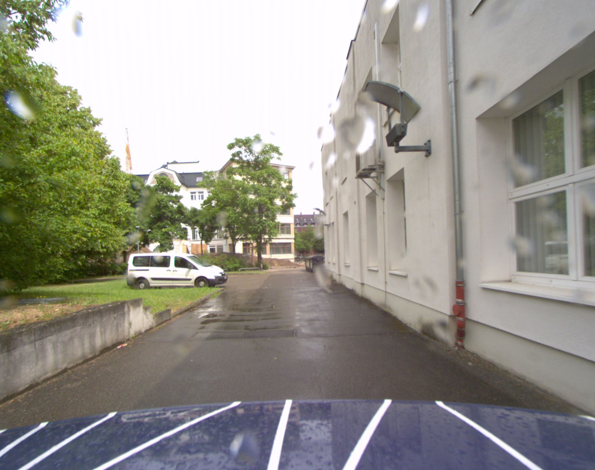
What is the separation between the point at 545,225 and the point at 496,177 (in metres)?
0.84

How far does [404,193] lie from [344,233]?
6040mm

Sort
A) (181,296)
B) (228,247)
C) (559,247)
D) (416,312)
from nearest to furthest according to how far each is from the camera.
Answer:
(559,247)
(416,312)
(181,296)
(228,247)

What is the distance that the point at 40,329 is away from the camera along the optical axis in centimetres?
400

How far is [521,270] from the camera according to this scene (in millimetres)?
3910

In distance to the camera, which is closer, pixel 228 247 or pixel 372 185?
pixel 372 185

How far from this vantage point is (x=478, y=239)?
13.3ft

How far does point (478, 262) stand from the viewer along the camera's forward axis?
13.1 ft

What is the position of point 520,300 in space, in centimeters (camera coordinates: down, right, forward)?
(85, 286, 383)

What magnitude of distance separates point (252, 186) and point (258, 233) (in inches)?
188

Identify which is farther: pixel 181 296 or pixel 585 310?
pixel 181 296

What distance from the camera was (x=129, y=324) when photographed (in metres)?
5.65

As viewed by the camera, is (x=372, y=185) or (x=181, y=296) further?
(x=181, y=296)

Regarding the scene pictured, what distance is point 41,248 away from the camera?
6645 mm

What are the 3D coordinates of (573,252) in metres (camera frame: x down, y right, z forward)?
(0.20, 2.85, 3.12)

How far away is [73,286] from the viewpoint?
58.9 feet

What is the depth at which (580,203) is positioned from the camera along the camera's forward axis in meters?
3.07

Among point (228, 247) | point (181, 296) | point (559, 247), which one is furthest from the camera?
point (228, 247)

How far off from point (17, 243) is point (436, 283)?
8.65 meters

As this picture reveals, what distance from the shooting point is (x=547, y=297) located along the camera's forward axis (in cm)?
342

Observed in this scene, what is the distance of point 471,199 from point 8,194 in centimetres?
849

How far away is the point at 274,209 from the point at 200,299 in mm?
19472

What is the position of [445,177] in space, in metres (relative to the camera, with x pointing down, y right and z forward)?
(-0.86, 2.25, 4.64)
